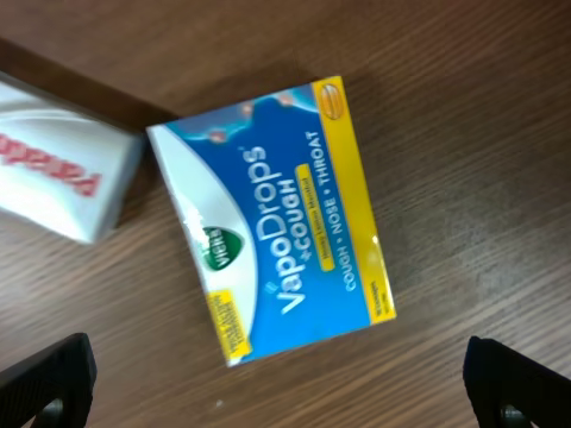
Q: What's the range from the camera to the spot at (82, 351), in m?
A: About 0.089 metres.
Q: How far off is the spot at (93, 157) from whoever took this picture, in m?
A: About 0.157 metres.
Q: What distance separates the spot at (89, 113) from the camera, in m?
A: About 0.164 metres.
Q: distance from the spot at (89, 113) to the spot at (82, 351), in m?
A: About 0.112 metres.
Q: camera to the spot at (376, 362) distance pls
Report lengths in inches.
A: About 8.3 inches.
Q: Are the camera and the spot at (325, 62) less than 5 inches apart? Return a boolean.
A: False
